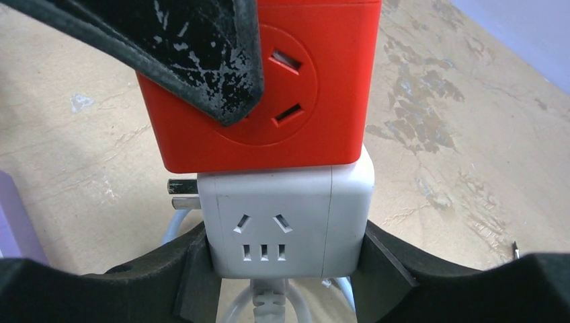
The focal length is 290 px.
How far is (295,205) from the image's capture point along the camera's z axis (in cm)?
9.5

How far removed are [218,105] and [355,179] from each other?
0.162ft

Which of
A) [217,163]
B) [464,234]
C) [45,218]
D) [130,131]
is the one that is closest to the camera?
[217,163]

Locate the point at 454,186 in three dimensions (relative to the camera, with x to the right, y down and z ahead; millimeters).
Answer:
(177, 22, 314)

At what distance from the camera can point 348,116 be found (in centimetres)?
7.9

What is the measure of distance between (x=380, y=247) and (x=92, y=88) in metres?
0.269

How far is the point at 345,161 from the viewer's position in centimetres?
8.7

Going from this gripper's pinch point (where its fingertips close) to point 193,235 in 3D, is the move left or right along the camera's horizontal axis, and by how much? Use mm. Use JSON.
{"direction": "left", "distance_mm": 34}

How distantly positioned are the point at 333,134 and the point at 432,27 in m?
0.448

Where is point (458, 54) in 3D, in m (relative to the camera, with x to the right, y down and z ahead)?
(0.244, -0.162, 0.421)

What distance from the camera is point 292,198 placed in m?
0.093

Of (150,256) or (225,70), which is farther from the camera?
(150,256)

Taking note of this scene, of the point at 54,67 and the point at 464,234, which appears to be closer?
the point at 54,67

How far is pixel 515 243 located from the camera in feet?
0.998

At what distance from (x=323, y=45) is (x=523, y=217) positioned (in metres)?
0.369

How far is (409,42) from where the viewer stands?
399 mm

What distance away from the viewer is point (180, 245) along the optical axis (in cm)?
9.6

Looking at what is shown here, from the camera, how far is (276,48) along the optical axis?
6.8 cm

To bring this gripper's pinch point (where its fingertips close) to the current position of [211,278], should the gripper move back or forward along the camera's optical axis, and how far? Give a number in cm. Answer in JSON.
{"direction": "back", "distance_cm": 3.5}

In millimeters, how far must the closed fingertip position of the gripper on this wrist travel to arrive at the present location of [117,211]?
143

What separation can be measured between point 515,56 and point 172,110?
0.577m

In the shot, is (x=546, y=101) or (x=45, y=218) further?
(x=546, y=101)

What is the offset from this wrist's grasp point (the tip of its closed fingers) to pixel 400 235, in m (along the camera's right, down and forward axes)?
(0.105, 0.039, 0.123)

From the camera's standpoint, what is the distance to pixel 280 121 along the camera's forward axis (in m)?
0.079

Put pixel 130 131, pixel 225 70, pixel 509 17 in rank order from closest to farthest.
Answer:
pixel 225 70 → pixel 130 131 → pixel 509 17

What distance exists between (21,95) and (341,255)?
10.92 inches

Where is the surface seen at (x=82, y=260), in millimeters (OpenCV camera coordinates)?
(-142, 64, 196)
